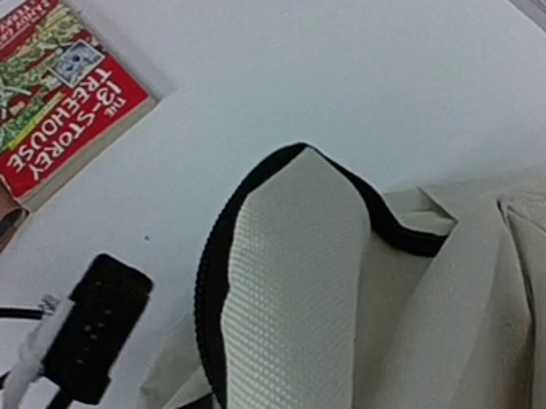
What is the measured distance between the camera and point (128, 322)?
0.635 feet

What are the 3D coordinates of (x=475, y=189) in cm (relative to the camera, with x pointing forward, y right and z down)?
(36.6, 14.0, -1.2)

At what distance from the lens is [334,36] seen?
17.70 inches

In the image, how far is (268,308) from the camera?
9.9 cm

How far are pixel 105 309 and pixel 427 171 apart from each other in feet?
0.89

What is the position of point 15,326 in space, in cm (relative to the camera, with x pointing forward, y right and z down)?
(37.8, -19.4, 8.4)

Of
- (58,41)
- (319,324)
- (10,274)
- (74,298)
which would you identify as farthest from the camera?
(58,41)

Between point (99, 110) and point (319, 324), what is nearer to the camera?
point (319, 324)

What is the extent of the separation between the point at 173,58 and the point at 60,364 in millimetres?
329

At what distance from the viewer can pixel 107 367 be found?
0.617 ft

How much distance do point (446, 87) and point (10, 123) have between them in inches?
14.01

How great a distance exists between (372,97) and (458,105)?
67mm

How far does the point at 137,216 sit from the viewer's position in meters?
0.40

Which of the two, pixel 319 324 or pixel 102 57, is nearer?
pixel 319 324

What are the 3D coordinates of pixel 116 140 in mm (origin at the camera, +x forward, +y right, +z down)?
(429, -124, -51)

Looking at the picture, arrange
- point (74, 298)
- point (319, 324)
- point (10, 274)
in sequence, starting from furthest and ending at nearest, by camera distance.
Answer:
1. point (10, 274)
2. point (74, 298)
3. point (319, 324)

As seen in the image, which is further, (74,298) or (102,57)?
(102,57)

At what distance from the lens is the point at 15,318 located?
0.38m

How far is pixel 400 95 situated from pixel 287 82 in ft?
0.29

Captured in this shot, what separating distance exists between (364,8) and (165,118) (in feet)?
0.63

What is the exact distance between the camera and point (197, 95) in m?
0.44

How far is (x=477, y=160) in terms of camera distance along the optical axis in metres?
0.39

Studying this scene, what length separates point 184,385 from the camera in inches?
13.12
